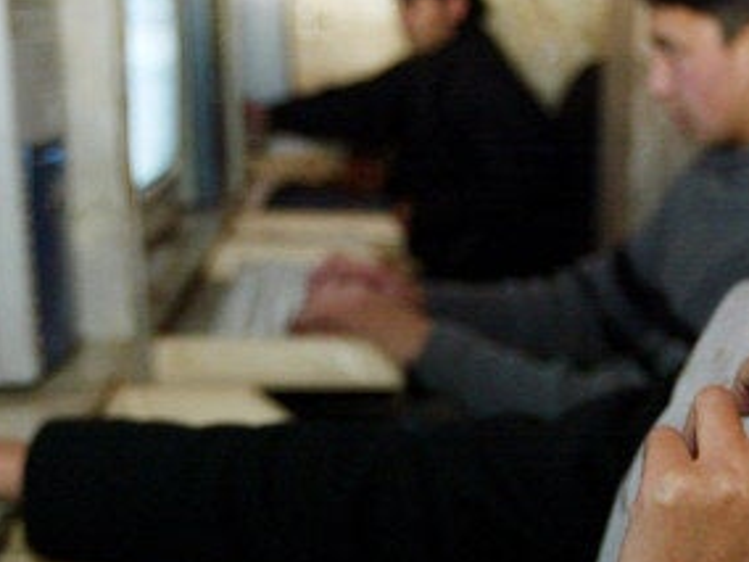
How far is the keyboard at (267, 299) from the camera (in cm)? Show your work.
Edges: (209, 330), (311, 265)
Actual size ≈ 16.3 cm
Size in the image = √((311 - 209)² + (330 - 265)²) = 121 px
Focal length ≈ 1150 px
Distance from the camera = focal length × actual size / size in the image = 1150 × 16.3 / 121 = 154.9 cm
